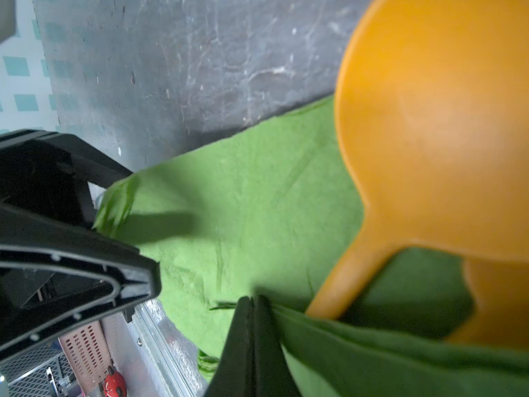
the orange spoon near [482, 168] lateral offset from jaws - right by 4cm
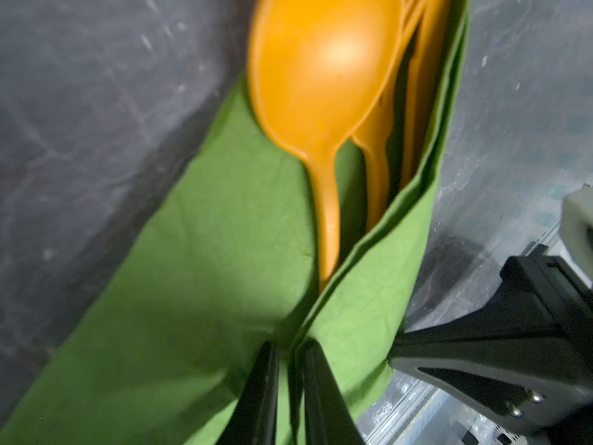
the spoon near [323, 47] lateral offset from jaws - right by 1cm
